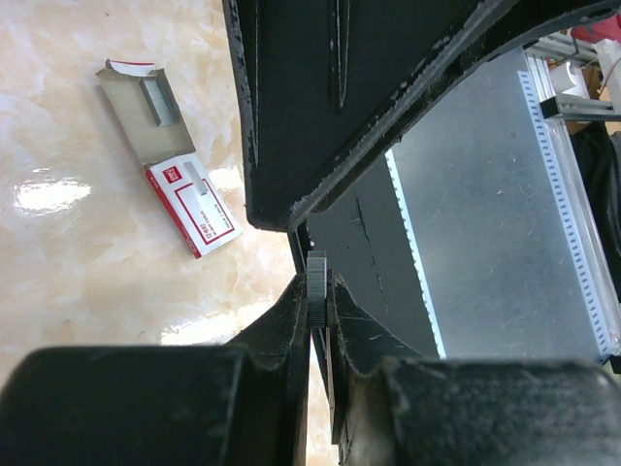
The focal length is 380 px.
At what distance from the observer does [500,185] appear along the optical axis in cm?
51.4

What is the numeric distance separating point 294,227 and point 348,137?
28 mm

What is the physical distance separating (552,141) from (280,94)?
69.4cm

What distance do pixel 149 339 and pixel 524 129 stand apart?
1.970 ft

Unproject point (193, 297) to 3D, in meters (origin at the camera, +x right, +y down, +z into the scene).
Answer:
(-0.086, 0.045, 0.266)

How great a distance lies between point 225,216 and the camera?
273 millimetres

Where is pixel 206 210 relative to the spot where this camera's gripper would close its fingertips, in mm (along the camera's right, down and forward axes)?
(-77, -35, 114)

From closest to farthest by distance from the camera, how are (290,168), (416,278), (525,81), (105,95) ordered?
(290,168) < (105,95) < (416,278) < (525,81)

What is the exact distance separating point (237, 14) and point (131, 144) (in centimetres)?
21.2

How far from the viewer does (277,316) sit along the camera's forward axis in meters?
0.098

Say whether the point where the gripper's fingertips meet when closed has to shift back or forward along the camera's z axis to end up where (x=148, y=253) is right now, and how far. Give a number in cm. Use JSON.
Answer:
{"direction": "forward", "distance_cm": 10.6}

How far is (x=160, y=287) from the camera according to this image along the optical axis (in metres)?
0.255

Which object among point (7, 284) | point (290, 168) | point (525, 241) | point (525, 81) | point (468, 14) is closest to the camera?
point (468, 14)

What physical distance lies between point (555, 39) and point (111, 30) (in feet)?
2.545

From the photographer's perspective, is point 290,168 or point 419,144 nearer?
point 290,168

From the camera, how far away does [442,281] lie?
1.343ft

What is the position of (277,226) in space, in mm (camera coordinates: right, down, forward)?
(-10, -2, 100)

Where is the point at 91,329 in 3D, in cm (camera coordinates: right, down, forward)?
(-13.6, 5.8, 22.8)

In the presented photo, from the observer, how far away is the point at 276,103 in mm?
90

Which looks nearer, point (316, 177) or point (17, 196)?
point (316, 177)

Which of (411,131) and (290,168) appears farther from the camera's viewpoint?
(411,131)

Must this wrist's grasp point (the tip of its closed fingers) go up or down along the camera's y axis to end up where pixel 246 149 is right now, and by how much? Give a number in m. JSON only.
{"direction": "up", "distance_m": 0.040}

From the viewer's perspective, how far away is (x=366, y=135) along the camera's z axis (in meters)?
0.086

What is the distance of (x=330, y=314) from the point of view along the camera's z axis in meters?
0.101

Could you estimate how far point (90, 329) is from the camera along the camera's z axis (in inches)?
8.98

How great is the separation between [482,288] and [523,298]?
8.9 cm

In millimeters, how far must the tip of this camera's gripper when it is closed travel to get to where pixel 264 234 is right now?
164
